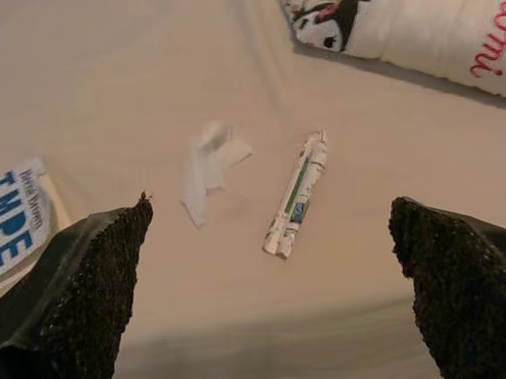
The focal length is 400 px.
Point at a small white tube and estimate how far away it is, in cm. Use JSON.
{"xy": [296, 192], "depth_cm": 39.6}
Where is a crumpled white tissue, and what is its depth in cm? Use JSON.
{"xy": [212, 162], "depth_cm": 43.2}
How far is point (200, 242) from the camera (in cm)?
39.0
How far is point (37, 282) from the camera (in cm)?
6.7
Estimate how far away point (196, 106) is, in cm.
49.2
